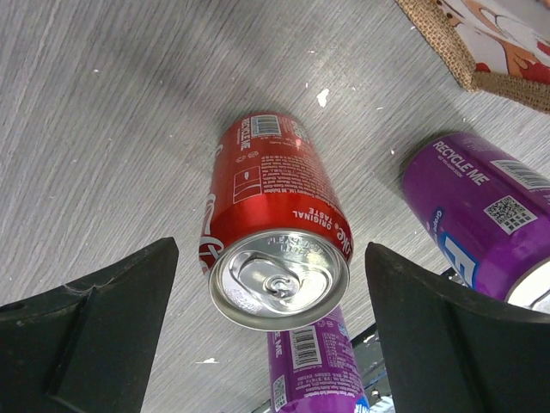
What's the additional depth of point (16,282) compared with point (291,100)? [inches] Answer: Roughly 2.5 inches.
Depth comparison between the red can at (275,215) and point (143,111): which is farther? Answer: Point (143,111).
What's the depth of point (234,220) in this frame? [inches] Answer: Roughly 4.8 inches.
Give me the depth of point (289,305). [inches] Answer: Roughly 5.4 inches.
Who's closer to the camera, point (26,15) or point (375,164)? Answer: Point (26,15).
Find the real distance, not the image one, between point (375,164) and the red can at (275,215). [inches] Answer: Roughly 5.5 inches.
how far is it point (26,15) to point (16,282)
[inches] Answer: Roughly 8.0 inches.
